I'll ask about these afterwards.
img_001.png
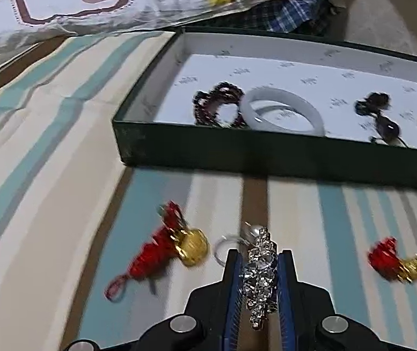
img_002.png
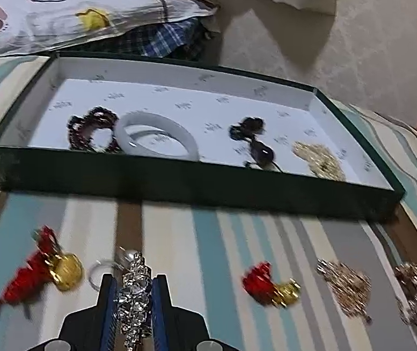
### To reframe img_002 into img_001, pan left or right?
Left.

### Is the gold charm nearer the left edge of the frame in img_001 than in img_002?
No.

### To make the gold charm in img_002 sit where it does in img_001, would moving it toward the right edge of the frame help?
Yes.

